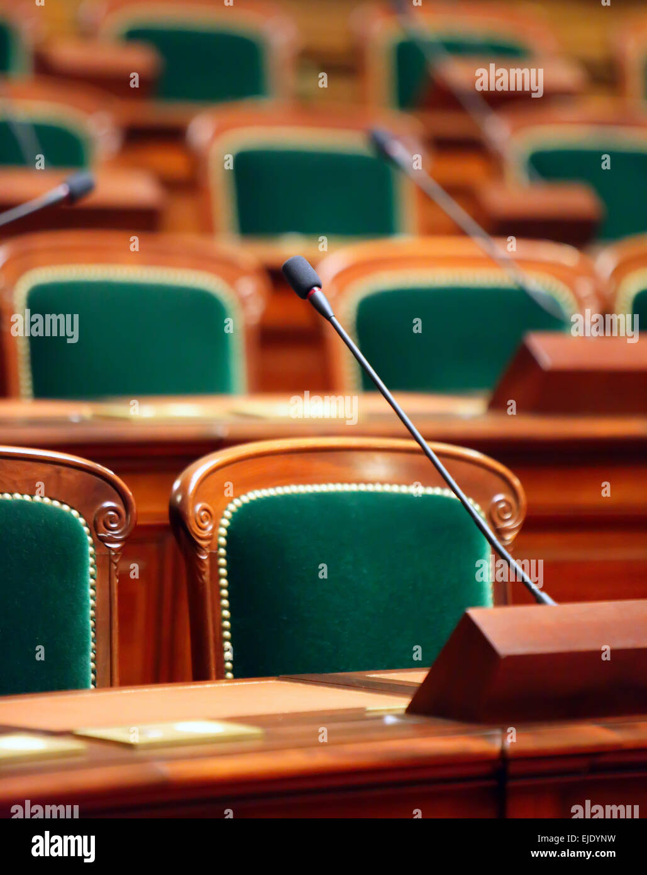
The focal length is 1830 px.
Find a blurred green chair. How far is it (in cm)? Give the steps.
Pixel: (444, 311)
Endpoints: (326, 340), (593, 287)
Size in pixels = √((593 - 326)² + (340 - 287)²) = 272 px
Physical size ≈ 62.2 cm
Depth = focal length × physical size / size in pixels = 1830 × 62.2 / 272 = 418.5 cm
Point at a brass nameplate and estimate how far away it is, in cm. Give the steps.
Pixel: (174, 733)
Endpoints: (74, 734), (261, 731)
Size in pixels = √((261 - 74)² + (734 - 731)²) = 187 px
Physical size ≈ 22.0 cm
Depth = focal length × physical size / size in pixels = 1830 × 22.0 / 187 = 215.3 cm
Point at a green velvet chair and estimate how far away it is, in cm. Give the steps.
Pixel: (332, 553)
Endpoints: (188, 576), (521, 522)
Size in pixels = √((521 - 188)² + (576 - 522)²) = 337 px
Physical size ≈ 51.6 cm
Depth = focal length × physical size / size in pixels = 1830 × 51.6 / 337 = 280.2 cm
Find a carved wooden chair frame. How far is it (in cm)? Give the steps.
Pixel: (295, 471)
Endpoints: (182, 547), (486, 456)
Size in pixels = √((486 - 182)² + (547 - 456)²) = 317 px
Physical size ≈ 48.4 cm
Depth = focal length × physical size / size in pixels = 1830 × 48.4 / 317 = 279.4 cm
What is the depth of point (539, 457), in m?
3.300
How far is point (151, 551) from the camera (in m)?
3.126
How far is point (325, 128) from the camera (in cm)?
513.3
